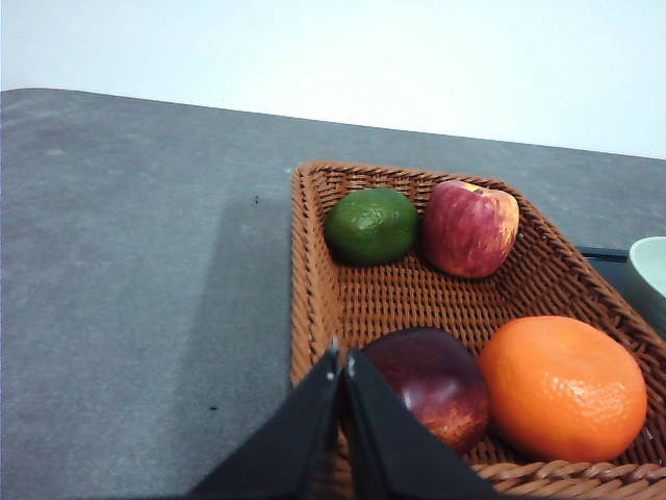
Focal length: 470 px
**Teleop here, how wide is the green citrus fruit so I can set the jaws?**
It's about 71 mm across.

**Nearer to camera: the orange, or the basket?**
That would be the orange.

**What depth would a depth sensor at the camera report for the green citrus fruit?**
Approximately 337 mm.

